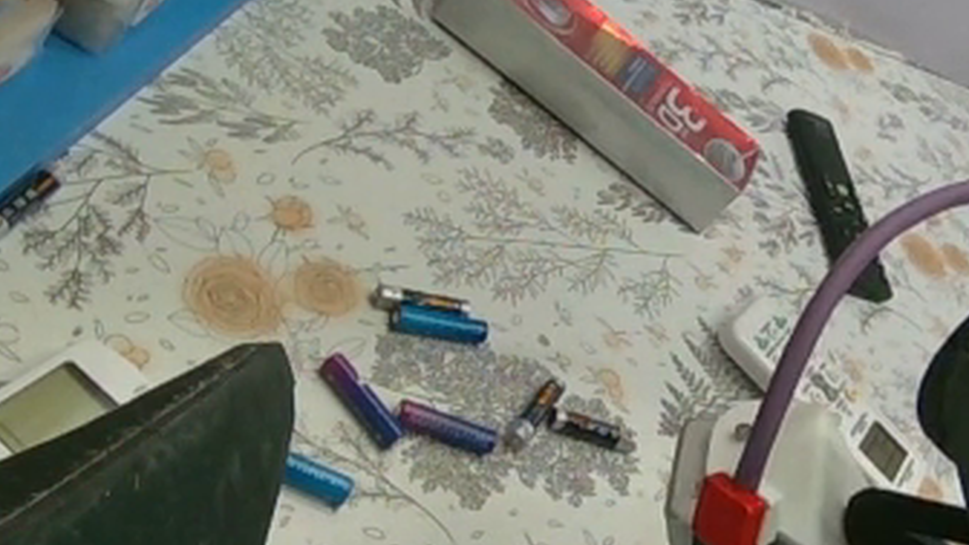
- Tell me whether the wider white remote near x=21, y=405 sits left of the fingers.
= Yes.
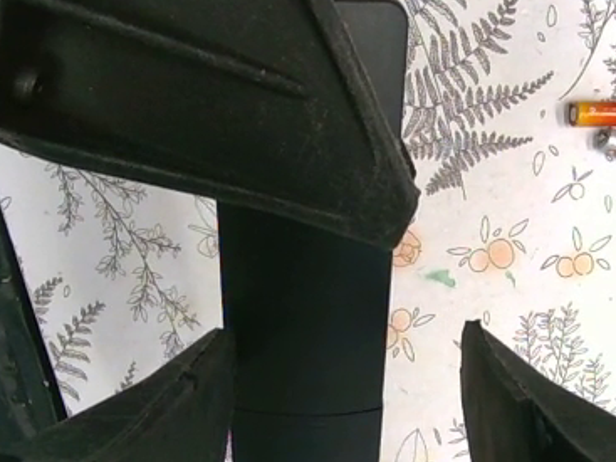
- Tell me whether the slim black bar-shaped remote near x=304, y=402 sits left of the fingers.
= Yes.
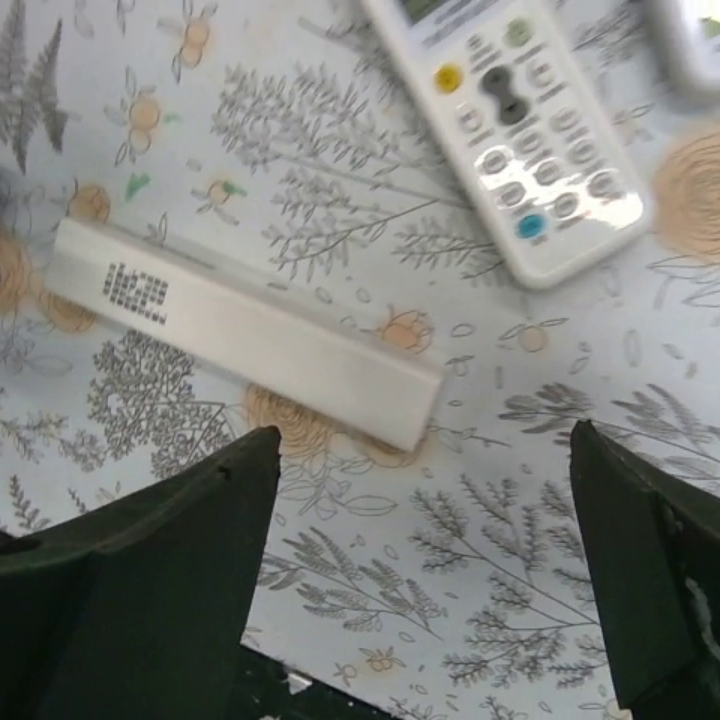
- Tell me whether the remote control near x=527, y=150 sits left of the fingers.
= No.
